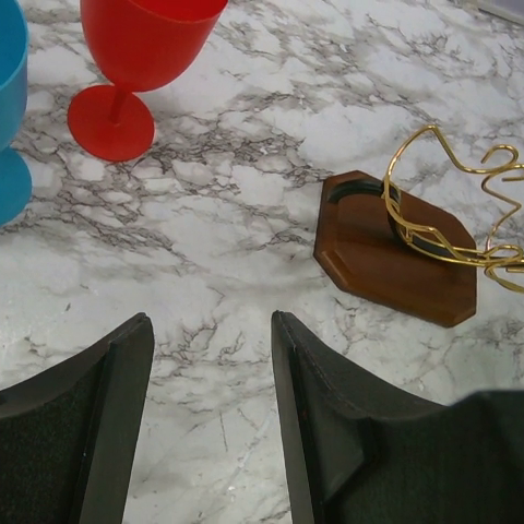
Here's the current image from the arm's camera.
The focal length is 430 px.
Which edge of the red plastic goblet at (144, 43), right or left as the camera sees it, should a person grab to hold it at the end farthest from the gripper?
Left.

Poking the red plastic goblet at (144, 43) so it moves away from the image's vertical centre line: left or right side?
Right.

